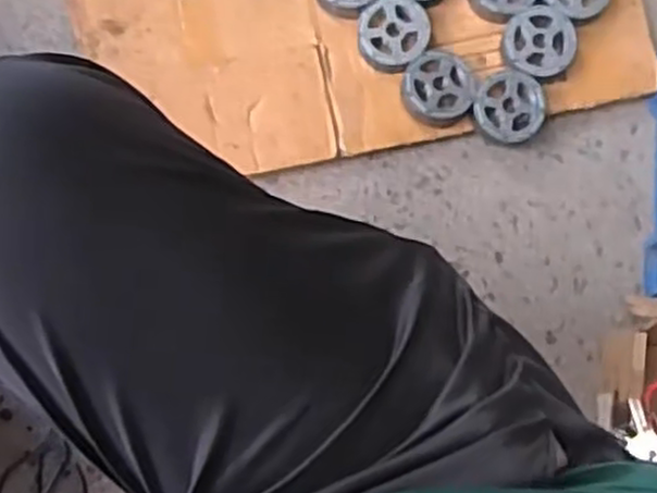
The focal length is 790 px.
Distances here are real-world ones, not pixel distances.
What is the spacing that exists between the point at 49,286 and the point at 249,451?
127 mm

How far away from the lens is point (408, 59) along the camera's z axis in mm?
885

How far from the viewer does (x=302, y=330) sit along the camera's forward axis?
38.5 centimetres

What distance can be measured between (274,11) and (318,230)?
1.821ft

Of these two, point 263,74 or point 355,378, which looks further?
point 263,74

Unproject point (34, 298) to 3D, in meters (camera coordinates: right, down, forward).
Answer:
(-0.132, 0.025, 0.359)

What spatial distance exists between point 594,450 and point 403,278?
176 mm

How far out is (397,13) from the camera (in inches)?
35.39

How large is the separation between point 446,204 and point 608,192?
0.19m

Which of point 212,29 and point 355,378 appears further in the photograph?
point 212,29

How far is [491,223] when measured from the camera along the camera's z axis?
0.89 m

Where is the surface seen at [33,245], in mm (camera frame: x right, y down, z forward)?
(-128, 1, 351)

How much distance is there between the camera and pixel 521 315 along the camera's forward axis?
0.87 metres

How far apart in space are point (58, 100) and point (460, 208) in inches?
23.40

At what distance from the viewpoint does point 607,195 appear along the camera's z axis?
0.90 metres

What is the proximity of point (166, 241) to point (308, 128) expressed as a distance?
1.802 ft

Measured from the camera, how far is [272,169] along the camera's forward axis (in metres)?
0.88

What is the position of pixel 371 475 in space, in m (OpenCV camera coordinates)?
(0.023, 0.120, 0.401)

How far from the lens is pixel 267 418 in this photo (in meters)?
0.39

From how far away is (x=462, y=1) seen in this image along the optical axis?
909 mm
